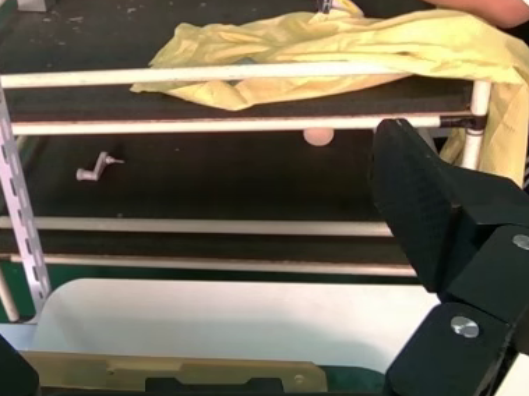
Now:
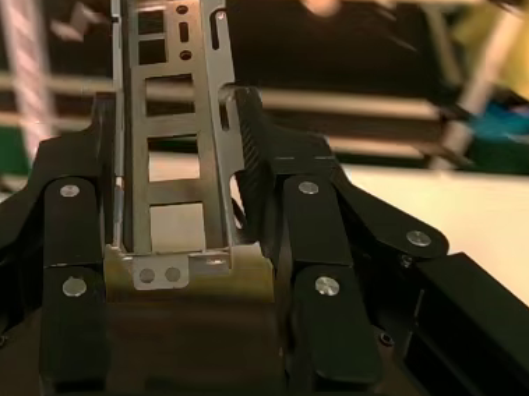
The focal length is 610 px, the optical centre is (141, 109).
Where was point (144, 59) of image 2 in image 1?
moved
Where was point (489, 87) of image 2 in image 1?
hidden
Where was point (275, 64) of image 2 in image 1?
[271, 195]
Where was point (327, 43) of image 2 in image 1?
[321, 173]
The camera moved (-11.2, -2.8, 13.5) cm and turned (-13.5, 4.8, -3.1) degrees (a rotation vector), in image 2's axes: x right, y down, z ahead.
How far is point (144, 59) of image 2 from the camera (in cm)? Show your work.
In image 1: it moved, so can't triangulate
Depth by eye ≈ 17.5 cm
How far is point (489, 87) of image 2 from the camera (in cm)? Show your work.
In image 1: hidden, so can't triangulate
Depth by eye ≈ 123.3 cm
